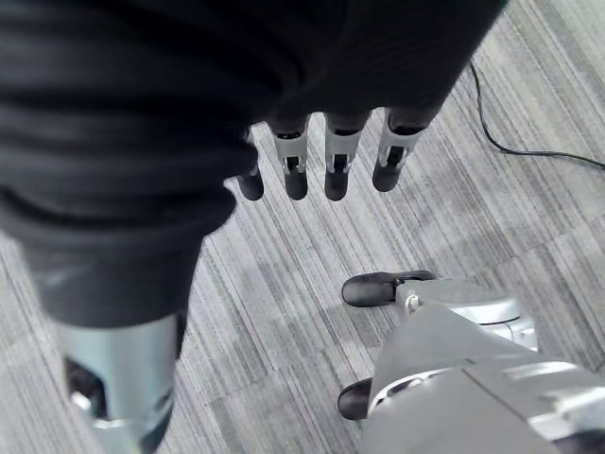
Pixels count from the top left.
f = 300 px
Estimate how far from the lens the spot at pixel column 572, row 65 is. Use centimeters. No need to be exact.
=> 57 centimeters
Find the distance between the spot at pixel column 145, row 152 and the camera. Use centimeters. No need to be exact.
=> 6 centimeters
Straight-line distance, the spot at pixel column 72, row 344 to the spot at pixel column 196, row 380, in centimeters? No need to be exact.
=> 68 centimeters
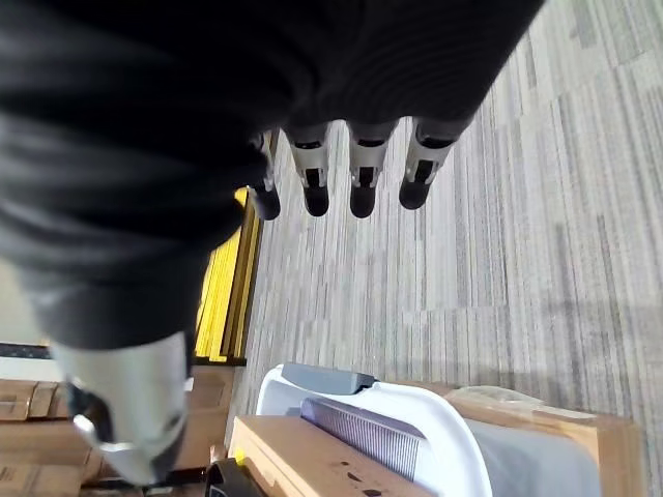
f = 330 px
Estimate how far from the lens the spot at pixel column 450, row 358 is. Use centimeters. No need to be exact.
=> 80 centimeters
Find the distance between the spot at pixel column 465, row 34 and the camera. Use centimeters. No need to be exact.
=> 7 centimeters
Straight-line distance, the spot at pixel column 450, row 358 to the spot at pixel column 318, row 80, in centimeters? No need to be exact.
=> 84 centimeters
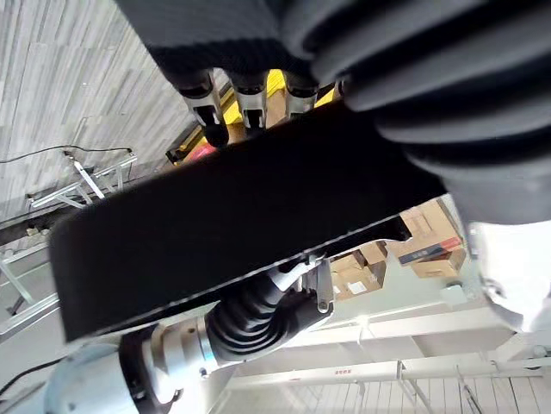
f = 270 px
Estimate how far from the lens the spot at pixel column 188, row 223 is. Use centimeters. No need to be exact.
=> 9 centimeters
Find the distance between the spot at pixel column 426, row 65 and the camera. Use centimeters. No need to be exact.
=> 5 centimeters
Straight-line distance, the spot at pixel column 518, row 60 to the spot at pixel column 46, row 398, in centimeters? No need to be exact.
=> 29 centimeters
